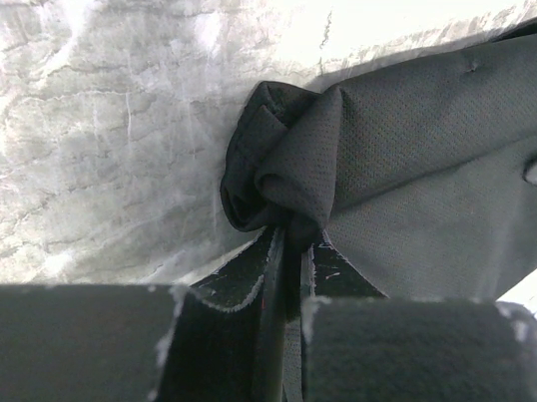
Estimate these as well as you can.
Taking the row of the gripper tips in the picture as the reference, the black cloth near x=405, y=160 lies above it.
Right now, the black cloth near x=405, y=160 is 46 millimetres from the gripper tips.
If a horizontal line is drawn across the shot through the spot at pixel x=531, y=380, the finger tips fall above it.
